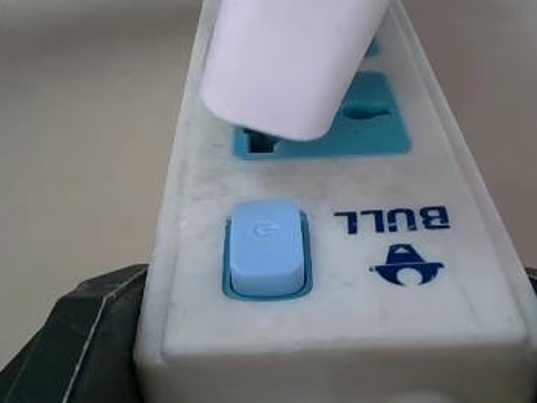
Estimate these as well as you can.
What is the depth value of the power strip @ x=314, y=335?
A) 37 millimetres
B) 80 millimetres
B
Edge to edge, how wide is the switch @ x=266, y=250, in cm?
1.1 centimetres
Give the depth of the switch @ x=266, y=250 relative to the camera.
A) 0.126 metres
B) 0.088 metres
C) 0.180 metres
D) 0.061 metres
B
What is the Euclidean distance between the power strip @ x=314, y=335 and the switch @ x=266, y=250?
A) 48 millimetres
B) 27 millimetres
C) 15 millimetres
C
